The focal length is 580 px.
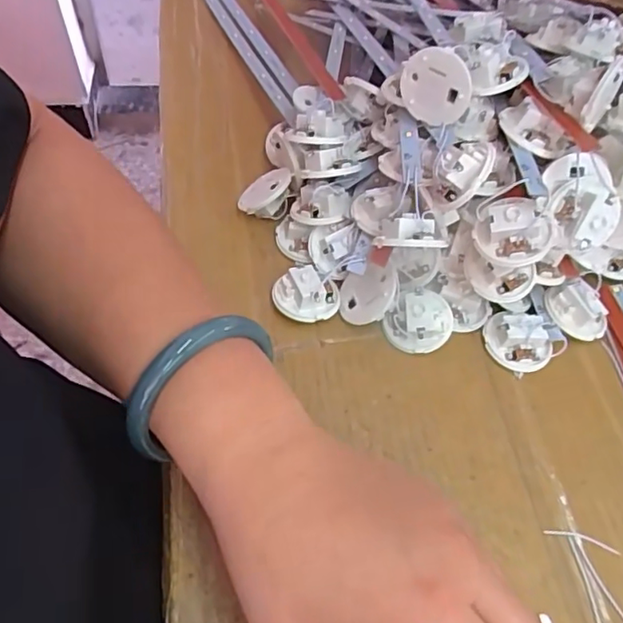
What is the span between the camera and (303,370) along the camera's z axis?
0.319 m

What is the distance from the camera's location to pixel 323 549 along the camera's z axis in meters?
0.189

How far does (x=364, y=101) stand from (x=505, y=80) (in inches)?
3.38

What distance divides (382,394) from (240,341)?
101 mm

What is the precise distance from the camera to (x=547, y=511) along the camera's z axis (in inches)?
11.24

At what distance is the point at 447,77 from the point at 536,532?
0.225 m

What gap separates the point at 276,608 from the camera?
0.193 metres

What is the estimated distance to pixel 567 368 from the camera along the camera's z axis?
0.327 m

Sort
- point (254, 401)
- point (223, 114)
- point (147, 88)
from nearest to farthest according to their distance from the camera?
point (254, 401) < point (223, 114) < point (147, 88)

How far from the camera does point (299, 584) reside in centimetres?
18.9

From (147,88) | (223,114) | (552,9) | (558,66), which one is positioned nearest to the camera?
(558,66)

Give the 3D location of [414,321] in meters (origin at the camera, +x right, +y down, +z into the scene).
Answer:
(0.056, 0.005, 0.316)

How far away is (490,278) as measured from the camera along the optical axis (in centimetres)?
31.0

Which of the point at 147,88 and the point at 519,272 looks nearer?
the point at 519,272

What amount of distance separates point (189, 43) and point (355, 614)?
42.8 cm

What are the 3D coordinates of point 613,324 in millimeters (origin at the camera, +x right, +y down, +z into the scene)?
(175, 7, 340)

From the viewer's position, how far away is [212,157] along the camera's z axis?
0.405m

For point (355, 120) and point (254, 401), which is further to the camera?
point (355, 120)

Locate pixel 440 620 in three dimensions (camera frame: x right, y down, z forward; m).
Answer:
(0.039, 0.094, 0.180)

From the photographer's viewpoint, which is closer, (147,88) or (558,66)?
(558,66)

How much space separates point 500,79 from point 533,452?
0.641ft

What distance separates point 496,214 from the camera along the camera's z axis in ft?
0.936
